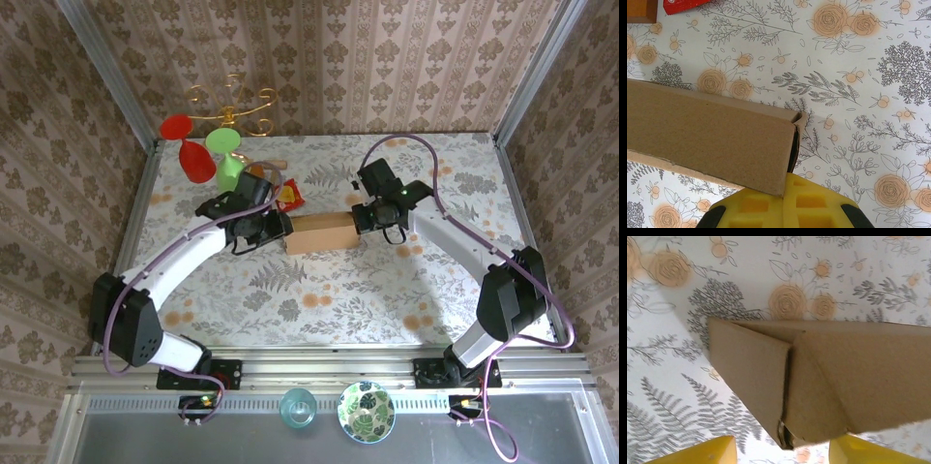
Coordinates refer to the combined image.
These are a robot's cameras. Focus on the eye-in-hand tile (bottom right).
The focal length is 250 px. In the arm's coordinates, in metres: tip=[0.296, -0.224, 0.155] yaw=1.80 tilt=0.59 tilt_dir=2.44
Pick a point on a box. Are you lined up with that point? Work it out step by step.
Box: pixel (828, 374)
Spot straight below the gripper: (773, 438)
Gap right in the picture ~ 0.007 m
Gap up in the picture ~ 0.030 m
Picture right, in the arm's axes = (cos(yaw), sin(yaw)) = (cos(1.80), sin(1.80)) = (-0.227, 0.974)
Picture up, in the arm's axes = (-sin(yaw), cos(yaw)) = (-0.974, -0.227)
Move = gap right * picture right + gap up * picture up = 0.007 * (-0.227, 0.974) + 0.030 * (-0.974, -0.227) = (-0.031, 0.000) m
New position = tip + move = (0.296, -0.224) + (-0.031, 0.000) = (0.265, -0.224) m
Distance to move = sqrt((-0.031)**2 + 0.000**2) = 0.031 m
Lined up (within 0.02 m)? 0.031 >= 0.02, so no
